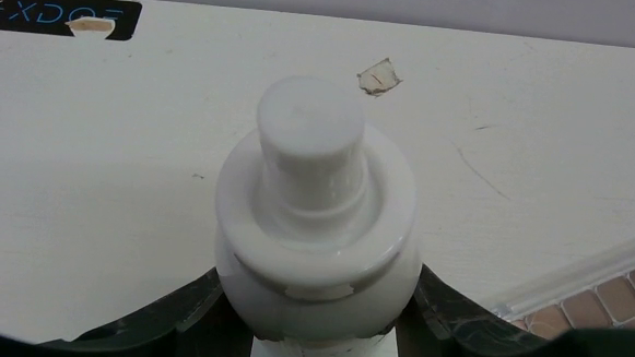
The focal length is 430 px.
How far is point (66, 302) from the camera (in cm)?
19.1
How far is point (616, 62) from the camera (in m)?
0.290
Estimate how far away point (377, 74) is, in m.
0.267
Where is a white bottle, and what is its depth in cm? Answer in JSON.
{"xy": [319, 260], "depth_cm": 7.9}
